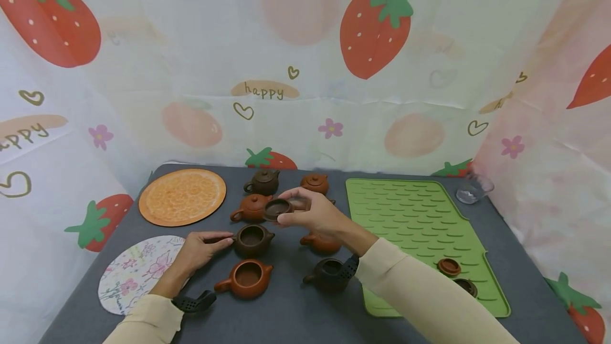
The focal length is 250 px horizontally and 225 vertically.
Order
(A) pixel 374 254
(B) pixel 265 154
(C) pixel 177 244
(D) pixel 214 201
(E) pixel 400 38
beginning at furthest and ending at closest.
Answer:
(B) pixel 265 154
(D) pixel 214 201
(C) pixel 177 244
(E) pixel 400 38
(A) pixel 374 254

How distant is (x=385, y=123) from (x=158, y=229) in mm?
644

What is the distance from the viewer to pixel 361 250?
1.236 ft

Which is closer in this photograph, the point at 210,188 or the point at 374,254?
the point at 374,254

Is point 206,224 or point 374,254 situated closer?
point 374,254

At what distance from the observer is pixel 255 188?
2.197 feet

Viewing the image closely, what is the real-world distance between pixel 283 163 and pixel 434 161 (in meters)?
0.464

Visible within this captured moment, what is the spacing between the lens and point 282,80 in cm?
55.2

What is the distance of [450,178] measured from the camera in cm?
79.0

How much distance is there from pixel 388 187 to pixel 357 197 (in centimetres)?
11.4

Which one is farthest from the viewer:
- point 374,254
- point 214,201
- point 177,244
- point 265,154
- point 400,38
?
point 265,154

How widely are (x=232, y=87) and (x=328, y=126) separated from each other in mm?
266

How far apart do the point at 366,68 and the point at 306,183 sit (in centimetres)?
34.0

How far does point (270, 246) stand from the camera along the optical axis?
0.569m

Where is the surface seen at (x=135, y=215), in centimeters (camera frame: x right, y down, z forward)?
(-43.5, 12.2, 61.4)

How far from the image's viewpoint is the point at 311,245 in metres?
0.561

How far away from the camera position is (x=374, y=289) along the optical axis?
357mm

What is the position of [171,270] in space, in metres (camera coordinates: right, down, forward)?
(-0.249, 0.197, 0.443)

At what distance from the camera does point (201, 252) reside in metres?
0.482

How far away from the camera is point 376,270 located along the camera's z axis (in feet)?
1.148

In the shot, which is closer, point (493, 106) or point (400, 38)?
point (400, 38)

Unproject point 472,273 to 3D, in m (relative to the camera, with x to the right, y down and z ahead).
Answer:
(0.370, 0.255, 0.554)

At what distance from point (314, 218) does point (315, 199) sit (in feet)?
0.136
